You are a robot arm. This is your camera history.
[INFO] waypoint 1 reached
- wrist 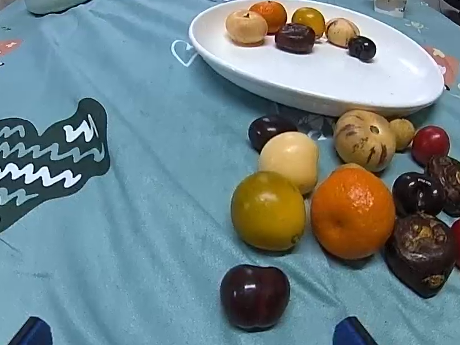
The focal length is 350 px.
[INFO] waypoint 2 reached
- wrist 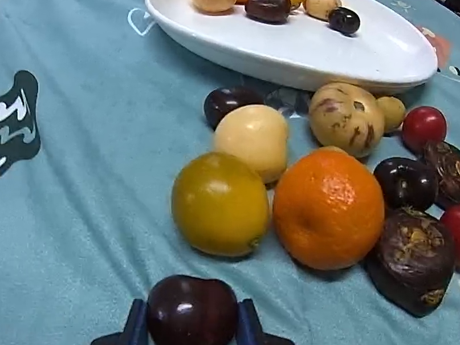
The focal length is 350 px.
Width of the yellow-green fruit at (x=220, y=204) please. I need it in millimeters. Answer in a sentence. It measures about 36 mm.
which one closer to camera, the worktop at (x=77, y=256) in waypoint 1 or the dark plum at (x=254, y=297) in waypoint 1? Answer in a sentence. The dark plum is nearer the lens.
